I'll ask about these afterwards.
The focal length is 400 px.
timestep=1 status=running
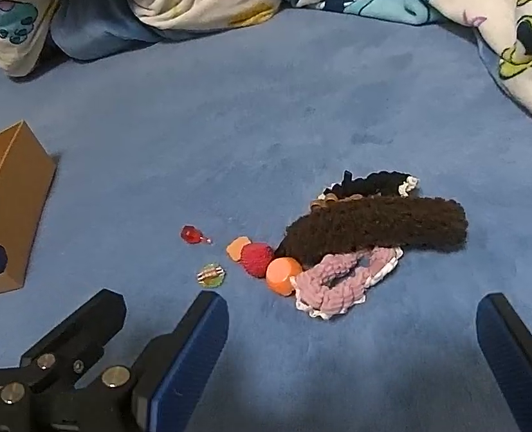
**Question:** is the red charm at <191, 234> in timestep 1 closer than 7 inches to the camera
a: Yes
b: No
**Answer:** b

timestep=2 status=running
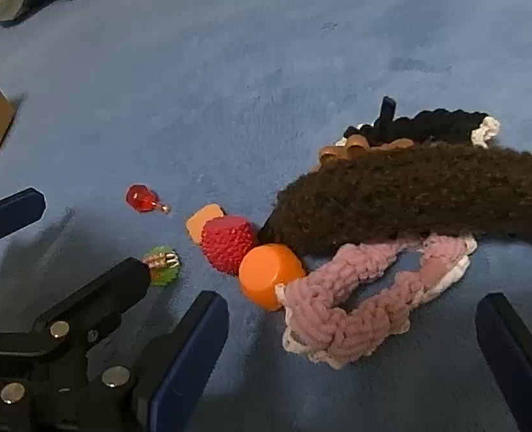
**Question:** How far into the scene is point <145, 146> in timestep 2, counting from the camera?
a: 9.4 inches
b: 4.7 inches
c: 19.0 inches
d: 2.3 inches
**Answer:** a

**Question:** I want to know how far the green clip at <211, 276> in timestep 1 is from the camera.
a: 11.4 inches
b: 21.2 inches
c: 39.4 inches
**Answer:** a

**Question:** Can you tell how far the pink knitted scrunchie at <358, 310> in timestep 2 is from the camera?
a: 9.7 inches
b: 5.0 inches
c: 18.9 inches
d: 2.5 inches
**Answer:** b

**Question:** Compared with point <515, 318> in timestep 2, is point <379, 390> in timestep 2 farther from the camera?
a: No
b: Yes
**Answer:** b

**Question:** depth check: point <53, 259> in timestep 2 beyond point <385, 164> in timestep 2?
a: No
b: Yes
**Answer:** b

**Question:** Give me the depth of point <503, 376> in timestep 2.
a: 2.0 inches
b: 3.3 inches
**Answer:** b

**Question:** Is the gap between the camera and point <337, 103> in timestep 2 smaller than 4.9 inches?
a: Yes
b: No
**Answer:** b

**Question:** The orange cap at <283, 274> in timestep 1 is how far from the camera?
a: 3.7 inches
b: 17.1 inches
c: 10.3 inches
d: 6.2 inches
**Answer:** c

